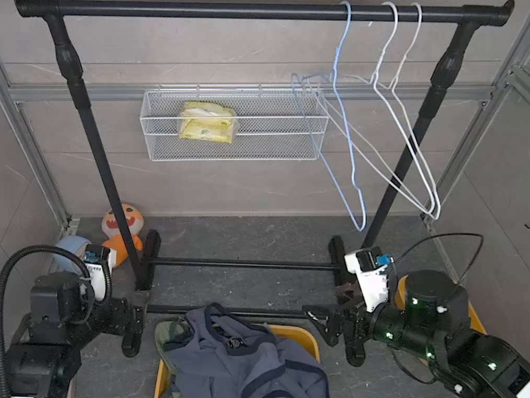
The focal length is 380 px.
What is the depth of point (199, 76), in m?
0.92
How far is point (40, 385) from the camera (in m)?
0.45
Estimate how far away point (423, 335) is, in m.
0.52
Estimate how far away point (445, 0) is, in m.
0.79
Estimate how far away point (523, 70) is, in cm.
86.9
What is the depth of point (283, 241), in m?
1.17
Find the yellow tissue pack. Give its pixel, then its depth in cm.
(200, 120), 87.9 cm
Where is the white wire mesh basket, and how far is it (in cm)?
(189, 125), 88.3 cm
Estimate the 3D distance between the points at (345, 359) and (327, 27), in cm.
76.3
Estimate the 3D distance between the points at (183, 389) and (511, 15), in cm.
80.3
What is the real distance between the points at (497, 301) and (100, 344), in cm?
101.6
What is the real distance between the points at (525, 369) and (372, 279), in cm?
20.4
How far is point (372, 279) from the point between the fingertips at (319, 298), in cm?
12.1
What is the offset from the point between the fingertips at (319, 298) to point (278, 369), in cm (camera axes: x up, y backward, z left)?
-13.5, -3.4, 6.8
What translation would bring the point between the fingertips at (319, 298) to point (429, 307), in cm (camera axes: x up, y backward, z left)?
1.2, 18.7, -9.2
